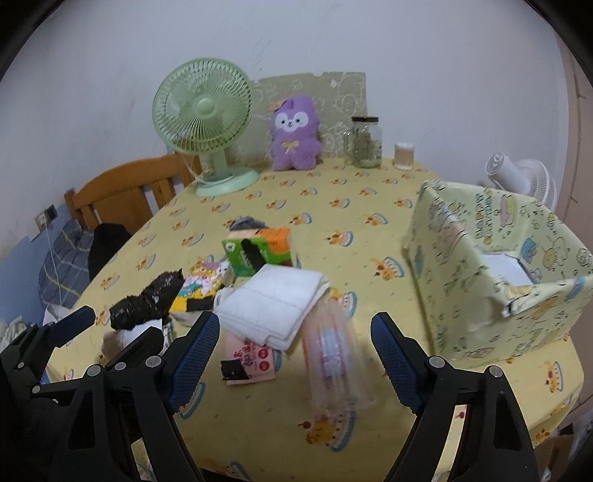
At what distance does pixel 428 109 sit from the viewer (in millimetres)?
510

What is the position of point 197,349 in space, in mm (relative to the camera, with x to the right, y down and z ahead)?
(-41, 40, 84)

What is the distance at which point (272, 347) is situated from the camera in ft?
0.525

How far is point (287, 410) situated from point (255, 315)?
76mm

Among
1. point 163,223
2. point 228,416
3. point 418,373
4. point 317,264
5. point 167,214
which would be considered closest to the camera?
point 418,373

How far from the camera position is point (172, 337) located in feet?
0.646

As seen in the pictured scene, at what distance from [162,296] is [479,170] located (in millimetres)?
960

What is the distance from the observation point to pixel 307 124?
0.529m

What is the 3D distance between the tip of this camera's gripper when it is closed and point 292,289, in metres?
0.061

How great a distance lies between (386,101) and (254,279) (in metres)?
0.651

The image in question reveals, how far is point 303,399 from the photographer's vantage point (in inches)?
5.64

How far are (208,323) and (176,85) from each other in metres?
0.458

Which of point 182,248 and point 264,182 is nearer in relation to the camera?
point 182,248

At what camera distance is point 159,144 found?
2.114ft

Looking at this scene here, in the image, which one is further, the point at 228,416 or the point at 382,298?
the point at 382,298

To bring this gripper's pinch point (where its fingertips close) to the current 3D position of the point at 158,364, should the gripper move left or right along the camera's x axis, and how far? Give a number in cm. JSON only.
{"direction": "left", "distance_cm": 5.1}

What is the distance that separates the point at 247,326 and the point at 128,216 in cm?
98.0

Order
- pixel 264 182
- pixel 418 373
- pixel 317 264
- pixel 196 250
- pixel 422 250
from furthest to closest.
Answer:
pixel 264 182, pixel 196 250, pixel 317 264, pixel 422 250, pixel 418 373

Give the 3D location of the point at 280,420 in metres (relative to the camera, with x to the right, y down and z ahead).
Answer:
(-0.010, 0.117, 0.131)

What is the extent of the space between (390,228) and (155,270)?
35.1 centimetres

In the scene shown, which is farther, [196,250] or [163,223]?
[163,223]

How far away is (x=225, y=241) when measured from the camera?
233 mm

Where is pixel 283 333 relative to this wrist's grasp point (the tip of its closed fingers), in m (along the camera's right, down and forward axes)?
(-0.009, 0.019, 0.026)

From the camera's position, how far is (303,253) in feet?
0.939

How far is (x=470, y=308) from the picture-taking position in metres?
0.104

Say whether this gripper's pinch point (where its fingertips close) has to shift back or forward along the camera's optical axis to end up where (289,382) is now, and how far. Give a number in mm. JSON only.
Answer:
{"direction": "forward", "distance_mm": 26}

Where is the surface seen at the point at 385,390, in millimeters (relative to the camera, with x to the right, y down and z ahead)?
(67, 101, 139)
